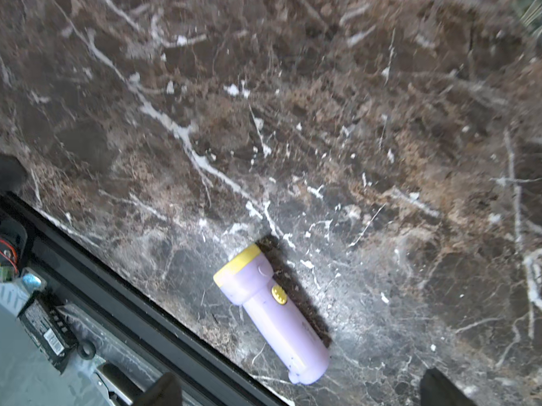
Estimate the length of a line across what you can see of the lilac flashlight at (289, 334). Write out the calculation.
Real span ≈ 11.8 cm
Opposite edges: (232, 259), (321, 375)
Span in the image = sqrt((321 - 232)^2 + (375 - 259)^2) = 146 px
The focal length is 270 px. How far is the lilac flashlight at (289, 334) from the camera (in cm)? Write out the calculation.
Depth = focal length * real span / span in the image = 270 * 11.8 / 146 = 21.8 cm
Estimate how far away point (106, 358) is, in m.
0.313
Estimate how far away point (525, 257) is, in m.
0.214
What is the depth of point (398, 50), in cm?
21.1
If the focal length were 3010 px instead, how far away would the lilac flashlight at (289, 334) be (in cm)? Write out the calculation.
Depth = focal length * real span / span in the image = 3010 * 11.8 / 146 = 243.3 cm
